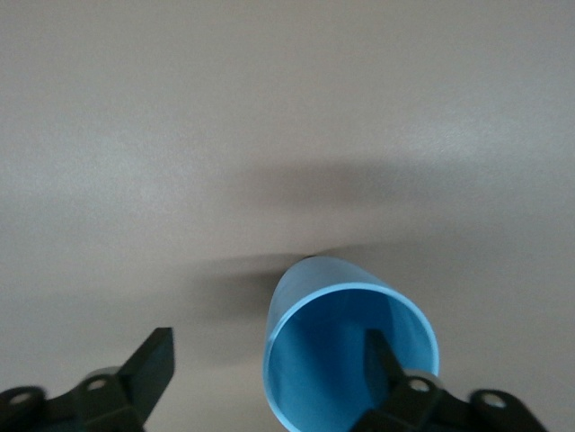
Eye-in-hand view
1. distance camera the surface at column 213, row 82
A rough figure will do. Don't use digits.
Twenty-two centimetres.
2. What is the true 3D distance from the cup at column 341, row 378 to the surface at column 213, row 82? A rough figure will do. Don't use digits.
Nineteen centimetres.
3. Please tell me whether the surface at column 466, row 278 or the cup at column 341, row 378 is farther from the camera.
The surface at column 466, row 278.
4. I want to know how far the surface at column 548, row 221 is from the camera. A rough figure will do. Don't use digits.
Twenty-six centimetres.
